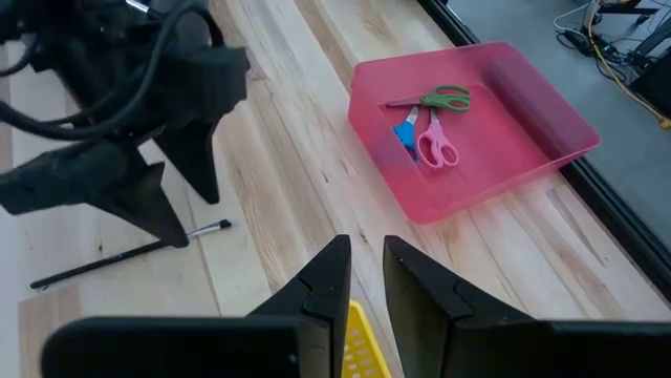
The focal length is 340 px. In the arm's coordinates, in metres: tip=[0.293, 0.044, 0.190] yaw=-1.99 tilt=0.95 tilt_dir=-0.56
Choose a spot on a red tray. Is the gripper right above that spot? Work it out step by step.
Red tray: pixel (545, 116)
Going straight down, the gripper lands at: (301, 348)
Error right in the picture ~ 0.305 m
Error up in the picture ~ 0.284 m
Picture right, in the arm's axes = (cos(yaw), sin(yaw)) = (cos(-1.99), sin(-1.99)) = (-0.407, -0.913)
Picture up, in the arm's axes = (-sin(yaw), cos(yaw)) = (0.913, -0.407)
Move = error right * picture right + error up * picture up = 0.305 * (-0.407, -0.913) + 0.284 * (0.913, -0.407) = (0.135, -0.394) m
New position = tip + move = (0.293, 0.044) + (0.135, -0.394) = (0.428, -0.350) m
Length of the move = sqrt(0.135**2 + (-0.394)**2) = 0.416 m
Lined up (within 0.02 m)? 0.416 >= 0.02, so no
